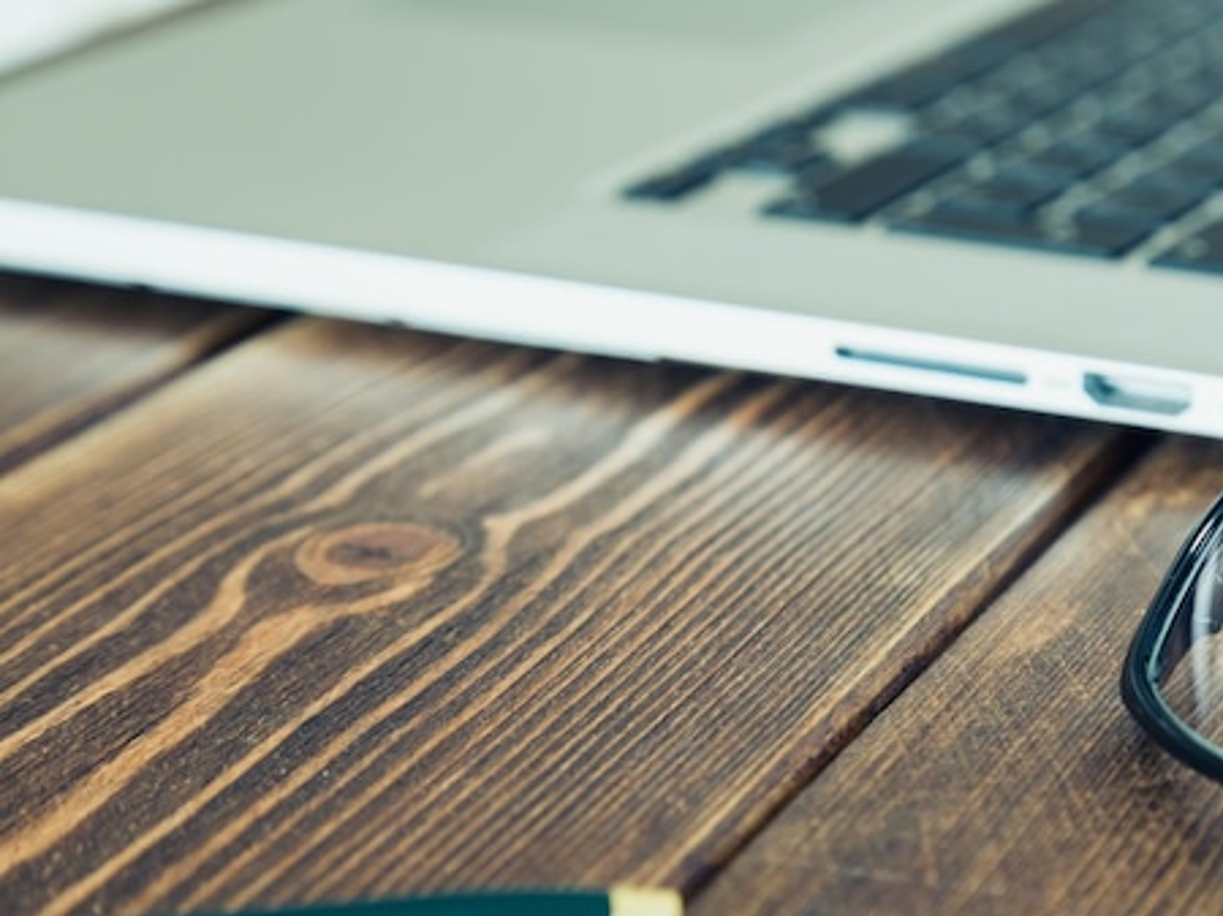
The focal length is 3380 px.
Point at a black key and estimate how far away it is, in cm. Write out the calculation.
Pixel: (876, 180)
Edge pixels: (770, 210), (968, 145)
Apparent size = sqrt((968 - 770)^2 + (210 - 145)^2) = 208 px
True size: about 3.1 cm
Depth = focal length * true size / apparent size = 3380 * 3.1 / 208 = 50.4 cm
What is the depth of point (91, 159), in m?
0.52
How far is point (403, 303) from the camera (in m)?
0.48
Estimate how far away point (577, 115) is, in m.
0.54
